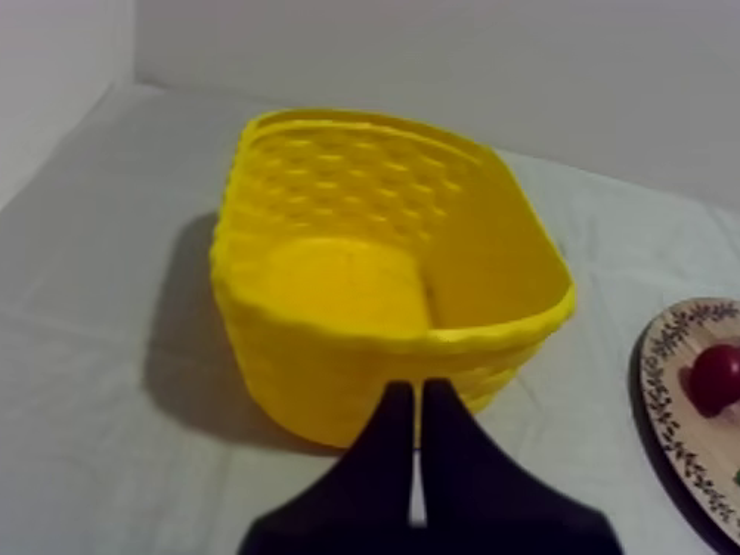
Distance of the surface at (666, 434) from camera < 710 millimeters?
yes
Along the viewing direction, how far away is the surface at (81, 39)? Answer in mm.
524 millimeters
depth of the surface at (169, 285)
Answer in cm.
40.6 centimeters
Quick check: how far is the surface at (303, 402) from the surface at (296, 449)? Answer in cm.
5.0 centimeters
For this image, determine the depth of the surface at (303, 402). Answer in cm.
28.5 centimeters
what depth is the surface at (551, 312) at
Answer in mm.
272 millimeters
